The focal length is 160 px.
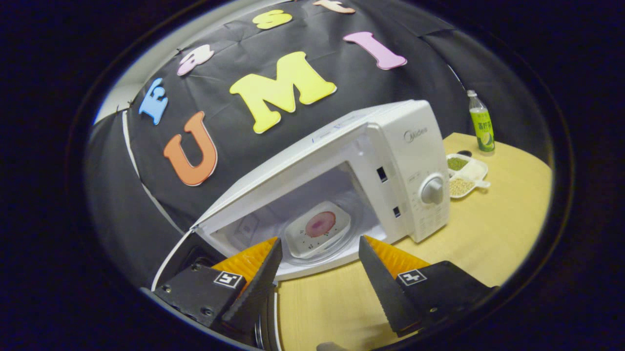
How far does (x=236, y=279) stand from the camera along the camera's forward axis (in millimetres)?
61

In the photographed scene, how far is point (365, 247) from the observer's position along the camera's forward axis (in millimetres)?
121

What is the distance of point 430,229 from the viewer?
0.653 feet

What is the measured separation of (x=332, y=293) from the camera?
0.726ft

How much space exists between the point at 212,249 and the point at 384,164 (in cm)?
32.9

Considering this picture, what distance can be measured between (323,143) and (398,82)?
614 mm

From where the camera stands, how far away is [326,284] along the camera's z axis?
246 mm

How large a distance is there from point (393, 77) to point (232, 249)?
2.742ft

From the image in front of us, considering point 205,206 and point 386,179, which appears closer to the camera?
point 386,179

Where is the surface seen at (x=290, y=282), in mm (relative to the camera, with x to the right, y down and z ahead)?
(-58, 276, 289)

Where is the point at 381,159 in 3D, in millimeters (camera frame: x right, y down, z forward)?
(80, -28, 176)

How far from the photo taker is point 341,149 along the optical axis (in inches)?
6.75

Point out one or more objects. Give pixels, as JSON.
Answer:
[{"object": "green bottle", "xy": [480, 124]}]

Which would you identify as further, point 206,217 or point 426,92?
point 426,92

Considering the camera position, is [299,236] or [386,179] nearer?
[386,179]

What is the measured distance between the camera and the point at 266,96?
50.3 cm

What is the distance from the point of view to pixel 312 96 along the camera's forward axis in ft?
1.668

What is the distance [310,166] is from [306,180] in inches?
0.78
